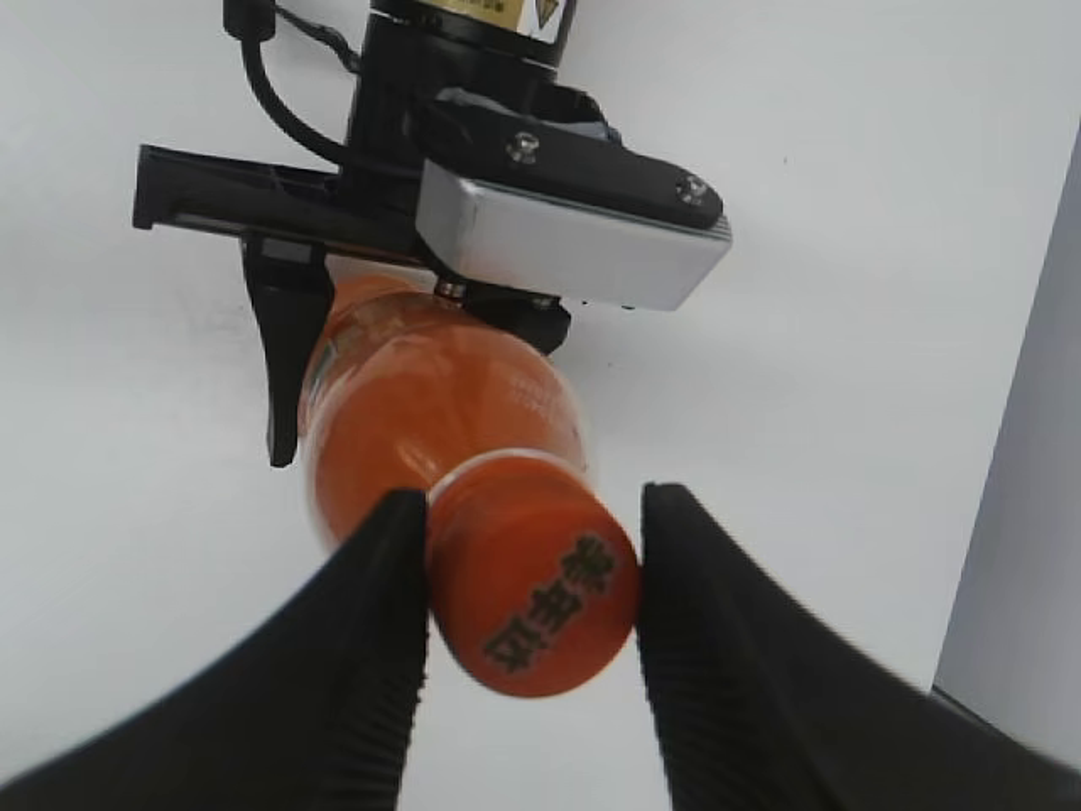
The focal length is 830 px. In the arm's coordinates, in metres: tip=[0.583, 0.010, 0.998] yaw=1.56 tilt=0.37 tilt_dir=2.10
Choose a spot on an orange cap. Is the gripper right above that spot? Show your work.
Orange cap: pixel (537, 602)
Going straight down, the gripper lands at: (538, 553)
Gap right in the picture ≈ -0.003 m
Gap up in the picture ≈ -0.002 m
Picture right, in the arm's axes = (cos(yaw), sin(yaw)) = (cos(1.56), sin(1.56)) = (0.011, 1.000)
Picture up, in the arm's axes = (-sin(yaw), cos(yaw)) = (-1.000, 0.011)
Move = gap right * picture right + gap up * picture up = -0.003 * (0.011, 1.000) + (-0.002) * (-1.000, 0.011) = (0.002, -0.003) m
New position = tip + move = (0.583, 0.010) + (0.002, -0.003) = (0.585, 0.007) m
Distance to move = sqrt(0.002^2 + (-0.003)^2) = 0.004 m
Lined up (within 0.02 m)? 0.004 < 0.02, so yes
